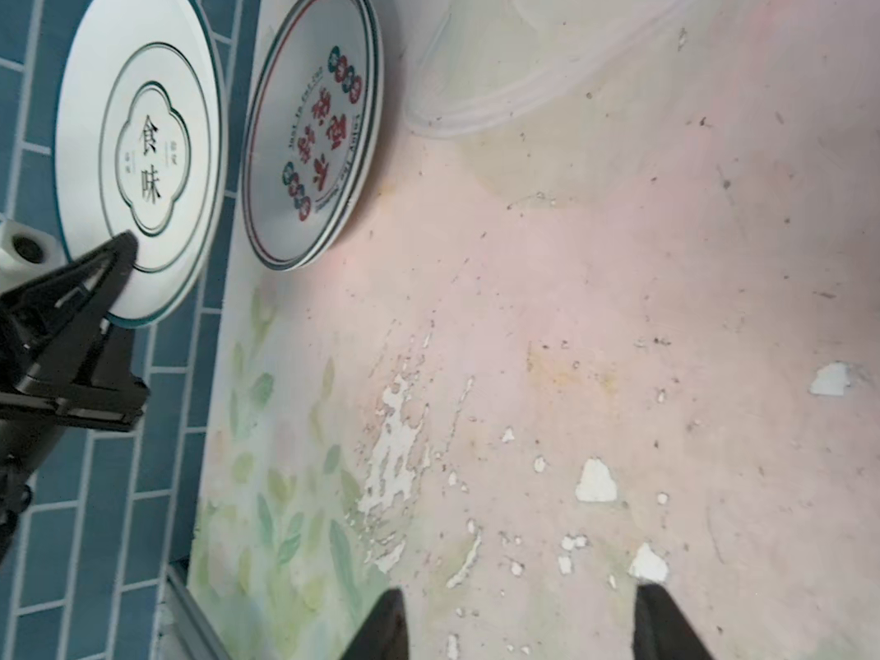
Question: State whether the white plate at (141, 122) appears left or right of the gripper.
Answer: left

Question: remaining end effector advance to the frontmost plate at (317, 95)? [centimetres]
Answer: about 39.4 centimetres

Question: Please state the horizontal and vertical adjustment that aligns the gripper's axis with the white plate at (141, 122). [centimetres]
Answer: 20.0 centimetres left, then 3.1 centimetres up

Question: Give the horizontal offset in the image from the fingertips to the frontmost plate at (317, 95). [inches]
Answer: 6.1 inches left

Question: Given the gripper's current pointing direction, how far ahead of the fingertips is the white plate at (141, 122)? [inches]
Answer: about 9.5 inches

